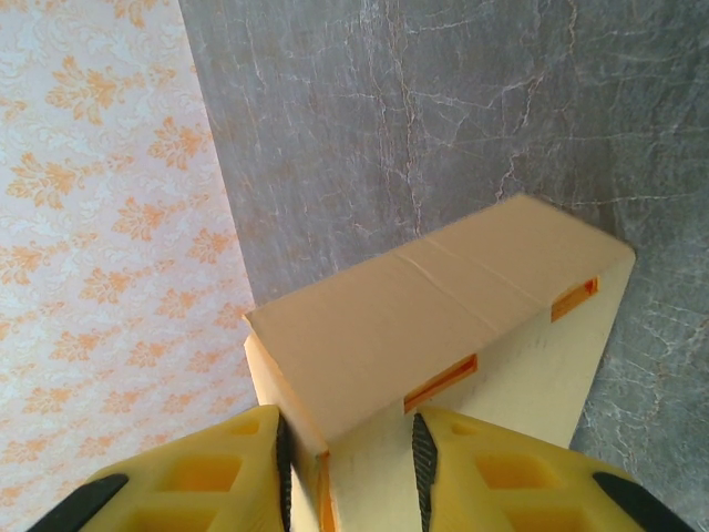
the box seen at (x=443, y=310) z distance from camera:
9.8 centimeters
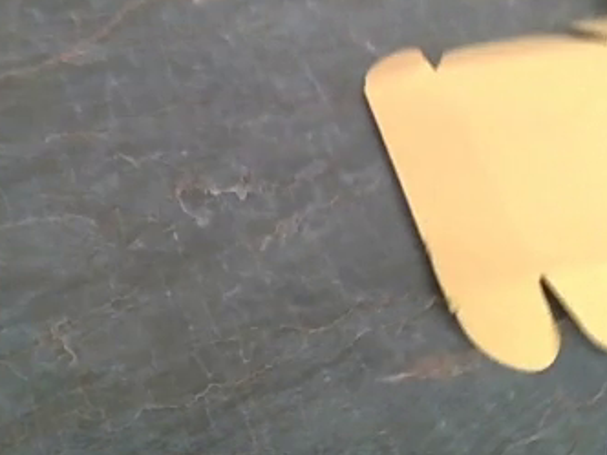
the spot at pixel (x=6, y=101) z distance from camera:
38.8 centimeters
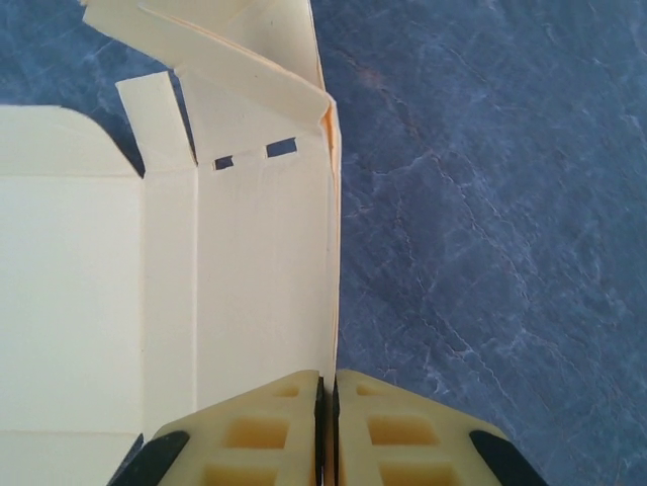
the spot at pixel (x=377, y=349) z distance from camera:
26.2 centimeters
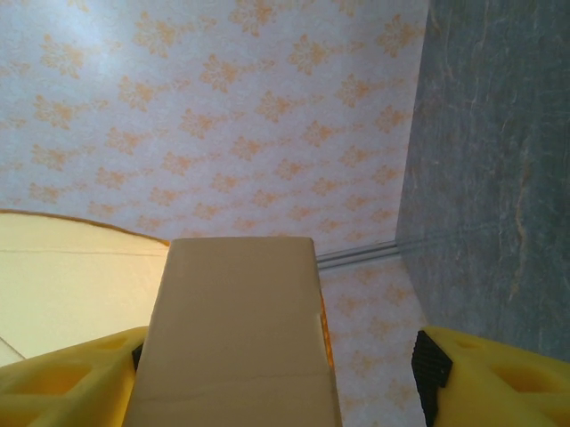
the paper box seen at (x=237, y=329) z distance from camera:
8.0 centimeters
